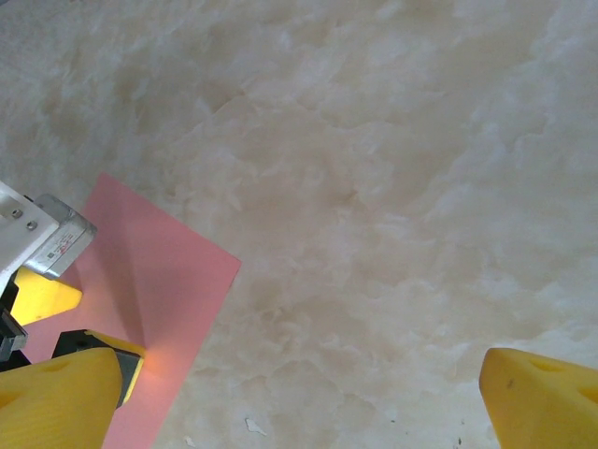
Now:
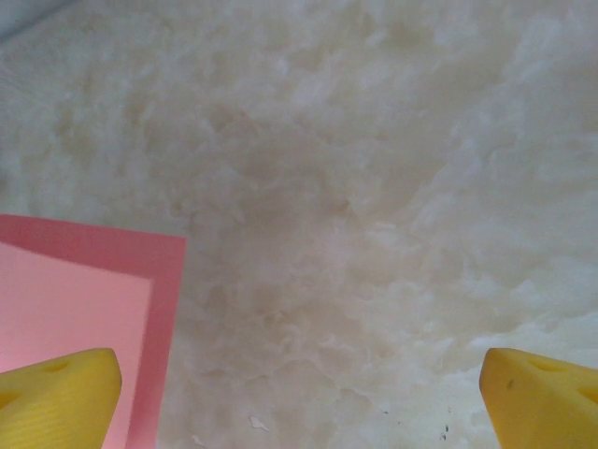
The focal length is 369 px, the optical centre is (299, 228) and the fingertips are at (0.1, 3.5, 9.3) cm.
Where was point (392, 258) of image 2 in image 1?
[403, 254]
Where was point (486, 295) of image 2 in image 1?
[506, 297]
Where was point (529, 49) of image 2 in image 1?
[563, 22]
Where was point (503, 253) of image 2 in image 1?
[527, 252]
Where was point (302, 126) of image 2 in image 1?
[305, 107]
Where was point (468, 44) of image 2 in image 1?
[492, 17]
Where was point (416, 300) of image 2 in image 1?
[428, 301]
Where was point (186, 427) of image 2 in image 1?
[178, 427]
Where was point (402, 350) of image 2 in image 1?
[411, 354]
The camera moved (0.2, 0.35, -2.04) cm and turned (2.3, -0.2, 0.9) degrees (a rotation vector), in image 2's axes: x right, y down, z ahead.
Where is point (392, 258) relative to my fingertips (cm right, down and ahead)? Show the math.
In image 1: (403, 254)
Lens distortion: small
Corrected for the turn = (403, 254) rotated by (-2.3, 0.2, -0.9) degrees = (405, 267)
Disparity in x = 405 - 392 = 13 px
Pixels from centre = 405 - 299 = 106 px
Depth = (focal length · move right - pixels from centre · move ahead) / disparity = (369 · 0.2 - 106 · (-2.04)) / 13 = (73.8 - (-216.24)) / 13 = 290.04 / 13 = 22.3 cm
Right of the camera = (x - centre x) · depth / focal length = (392 - 299) · 22.3 / 369 = 5.6 cm
Down from the camera = (y - centre y) · depth / focal length = (258 - 228) · 22.3 / 369 = 1.8 cm
From the fingertips = (right, down, depth) - fingertips = (5.6, 1.8, 22.3) - (0.1, 3.5, 9.3) = (5.5, -1.7, 13.0) cm
Would closing now pinch that exact spot? no
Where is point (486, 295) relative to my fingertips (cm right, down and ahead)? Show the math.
In image 1: (506, 297)
Lens distortion: small
Corrected for the turn = (506, 297) rotated by (-2.3, 0.2, -0.9) degrees = (511, 309)
Disparity in x = 511 - 486 = 25 px
Pixels from centre = 511 - 299 = 212 px
Depth = (focal length · move right - pixels from centre · move ahead) / disparity = (369 · 0.2 - 212 · (-2.04)) / 25 = (73.8 - (-432.48)) / 25 = 506.28 / 25 = 20.3 cm
Right of the camera ≈ 10.5 cm
Down from the camera ≈ 3.7 cm
From the fingertips = (right, down, depth) - fingertips = (10.5, 3.7, 20.3) - (0.1, 3.5, 9.3) = (10.4, 0.2, 11.0) cm
Would closing now pinch that exact spot? no
